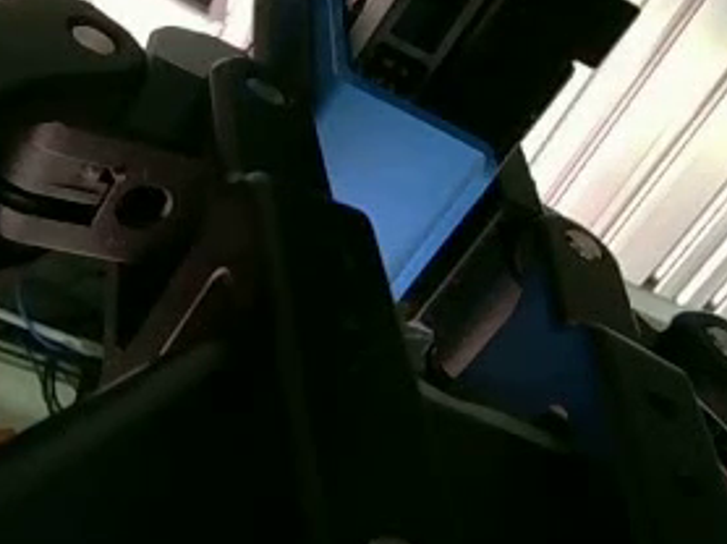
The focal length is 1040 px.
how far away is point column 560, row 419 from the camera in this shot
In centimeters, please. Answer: ~10.5 centimeters
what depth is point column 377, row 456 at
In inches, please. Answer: ~3.1 inches
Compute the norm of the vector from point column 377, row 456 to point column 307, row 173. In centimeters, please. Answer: ~3.8 centimeters
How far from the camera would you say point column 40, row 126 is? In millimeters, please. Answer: ~102 millimeters
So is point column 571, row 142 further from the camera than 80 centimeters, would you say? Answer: no
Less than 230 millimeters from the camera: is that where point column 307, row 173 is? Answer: yes
